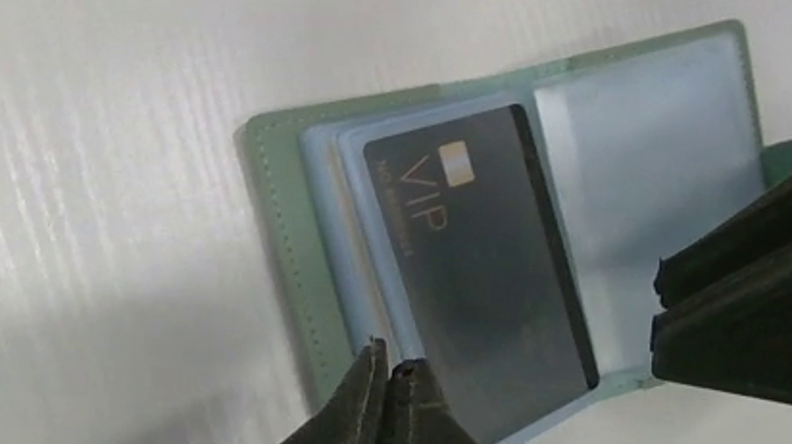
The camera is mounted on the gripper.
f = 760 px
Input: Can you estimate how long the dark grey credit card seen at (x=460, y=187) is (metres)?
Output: roughly 0.084 metres
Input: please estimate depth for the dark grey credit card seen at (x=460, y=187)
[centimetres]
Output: roughly 19.9 centimetres
